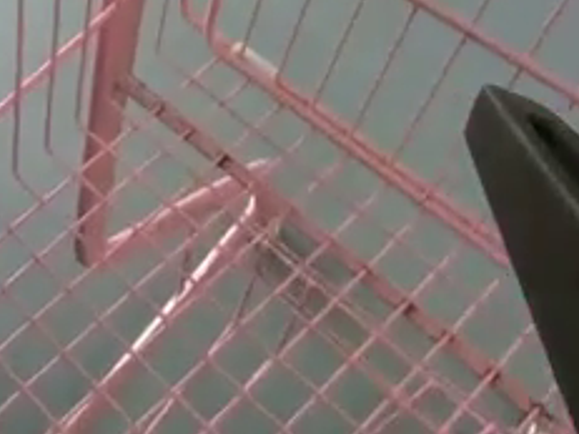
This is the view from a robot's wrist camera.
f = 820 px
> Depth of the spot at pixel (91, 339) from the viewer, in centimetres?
95.1cm
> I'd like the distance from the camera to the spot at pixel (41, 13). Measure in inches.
47.7in
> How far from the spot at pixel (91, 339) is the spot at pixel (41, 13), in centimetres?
54.9cm
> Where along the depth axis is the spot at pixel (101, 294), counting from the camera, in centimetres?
97.0cm
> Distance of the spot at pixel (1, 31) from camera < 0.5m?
no
